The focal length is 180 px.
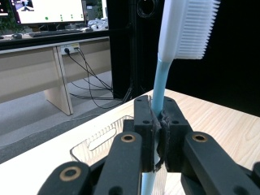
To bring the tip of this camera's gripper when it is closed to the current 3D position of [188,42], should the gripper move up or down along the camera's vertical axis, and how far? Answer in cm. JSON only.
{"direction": "up", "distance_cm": 3.2}

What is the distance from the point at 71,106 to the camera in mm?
1628

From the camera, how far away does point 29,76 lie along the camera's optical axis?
1.291m

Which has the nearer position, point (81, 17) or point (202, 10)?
point (202, 10)

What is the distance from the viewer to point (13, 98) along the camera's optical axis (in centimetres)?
125.9

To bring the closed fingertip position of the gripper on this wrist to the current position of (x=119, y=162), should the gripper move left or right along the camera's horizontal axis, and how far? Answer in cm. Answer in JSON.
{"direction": "left", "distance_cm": 1.9}

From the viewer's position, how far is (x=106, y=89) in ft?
6.816

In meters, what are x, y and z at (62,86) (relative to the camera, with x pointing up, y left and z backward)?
(0.091, 0.563, -1.498)

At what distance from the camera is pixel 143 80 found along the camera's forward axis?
1477mm

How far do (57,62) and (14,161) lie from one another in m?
1.150

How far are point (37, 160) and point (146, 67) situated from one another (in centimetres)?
115.7

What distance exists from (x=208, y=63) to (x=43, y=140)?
128.3 centimetres

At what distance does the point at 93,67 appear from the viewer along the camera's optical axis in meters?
1.644

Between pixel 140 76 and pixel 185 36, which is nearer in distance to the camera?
pixel 185 36

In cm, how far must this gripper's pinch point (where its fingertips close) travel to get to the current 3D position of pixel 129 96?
142.4

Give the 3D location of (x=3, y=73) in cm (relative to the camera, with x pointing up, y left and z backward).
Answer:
(15.6, 82.0, -118.1)

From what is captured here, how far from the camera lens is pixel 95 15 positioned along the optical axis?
3478 millimetres

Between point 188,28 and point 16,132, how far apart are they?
170.8 centimetres

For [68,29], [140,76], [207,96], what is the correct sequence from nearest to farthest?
[207,96]
[140,76]
[68,29]

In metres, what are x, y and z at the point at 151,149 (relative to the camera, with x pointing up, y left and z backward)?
(-0.024, -0.010, -0.080)

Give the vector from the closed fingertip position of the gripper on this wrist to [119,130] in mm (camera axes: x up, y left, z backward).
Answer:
(-45, 31, -169)

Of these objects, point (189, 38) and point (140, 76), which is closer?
point (189, 38)

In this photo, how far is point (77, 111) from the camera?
1696 millimetres

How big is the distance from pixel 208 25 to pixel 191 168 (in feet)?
0.199

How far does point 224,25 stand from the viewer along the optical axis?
0.871m

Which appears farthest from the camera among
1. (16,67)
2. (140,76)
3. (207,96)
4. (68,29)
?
(68,29)
